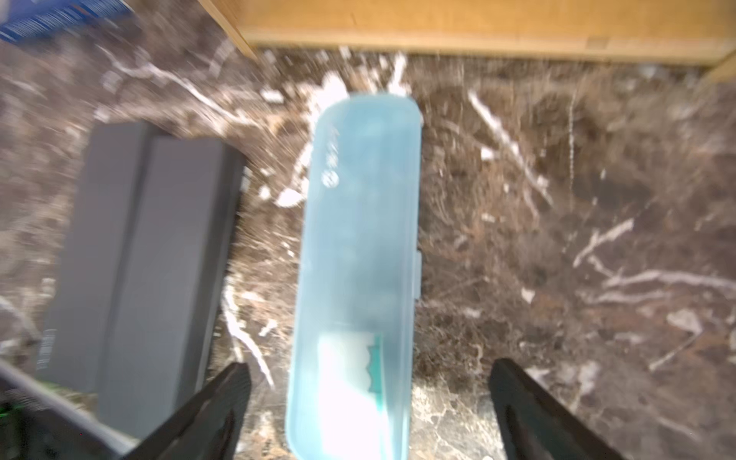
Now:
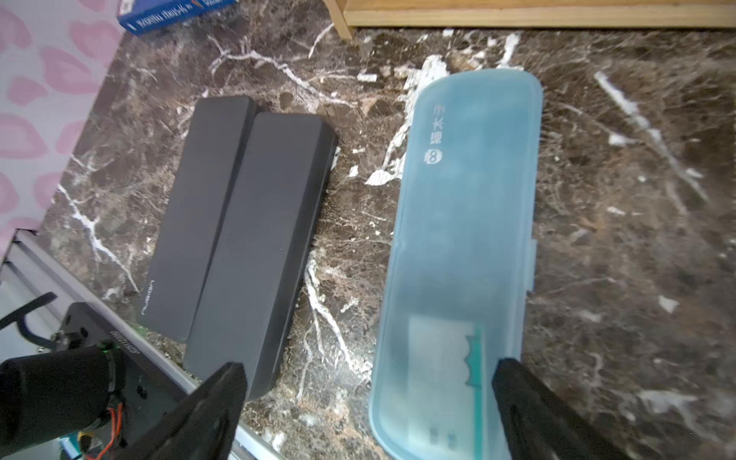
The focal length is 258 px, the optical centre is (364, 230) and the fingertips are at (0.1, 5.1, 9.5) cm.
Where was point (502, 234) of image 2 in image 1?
[393, 247]
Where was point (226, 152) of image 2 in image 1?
[125, 180]
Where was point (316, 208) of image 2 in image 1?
[227, 232]
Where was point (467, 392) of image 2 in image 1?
[370, 399]
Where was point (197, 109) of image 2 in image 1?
[87, 133]
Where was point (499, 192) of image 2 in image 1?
[389, 210]
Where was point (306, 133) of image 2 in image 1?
[207, 158]
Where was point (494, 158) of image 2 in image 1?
[384, 179]
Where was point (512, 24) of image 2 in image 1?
[397, 49]
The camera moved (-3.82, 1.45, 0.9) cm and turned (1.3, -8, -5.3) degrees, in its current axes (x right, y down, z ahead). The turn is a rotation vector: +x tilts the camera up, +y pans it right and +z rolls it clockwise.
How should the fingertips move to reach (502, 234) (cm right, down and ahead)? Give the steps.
In image 1: (393, 247)
Lens distortion: small
Without the rotation = (393, 247) rotated by (-1.3, 8, 5.3) degrees = (428, 258)
Disparity in x = 428 - 502 = -74 px
Pixels from centre = 428 - 364 = 64 px
Depth = (focal length * move right - pixels from centre * move ahead) / disparity = (258 * (-3.82) - 64 * 0.9) / (-74) = (-985.56 - 57.6) / (-74) = -1043.16 / (-74) = 14.1 cm
Right of the camera = (x - centre x) * depth / focal length = (502 - 364) * 14.1 / 258 = 7.5 cm
Down from the camera = (y - centre y) * depth / focal length = (234 - 230) * 14.1 / 258 = 0.2 cm
From the fingertips = (right, down, depth) - fingertips = (7.5, 0.2, 14.1) - (0.1, 5.1, 9.5) = (7.4, -4.9, 4.6) cm
Between the fingers? no
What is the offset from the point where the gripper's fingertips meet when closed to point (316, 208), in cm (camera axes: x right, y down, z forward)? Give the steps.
In image 1: (227, 232)
Lens distortion: small
Without the rotation = (227, 232) rotated by (-1.3, 8, 5.3) degrees = (270, 227)
Disparity in x = 270 - 316 = -46 px
Pixels from centre = 270 - 364 = -94 px
Depth = (focal length * move right - pixels from centre * move ahead) / disparity = (258 * (-3.82) - (-94) * 0.9) / (-46) = (-985.56 - (-84.6)) / (-46) = -900.96 / (-46) = 19.6 cm
Right of the camera = (x - centre x) * depth / focal length = (316 - 364) * 19.6 / 258 = -3.6 cm
Down from the camera = (y - centre y) * depth / focal length = (208 - 230) * 19.6 / 258 = -1.7 cm
From the fingertips = (right, down, depth) - fingertips = (-3.6, -1.7, 19.6) - (0.1, 5.1, 9.5) = (-3.7, -6.8, 10.1) cm
Between the fingers? no
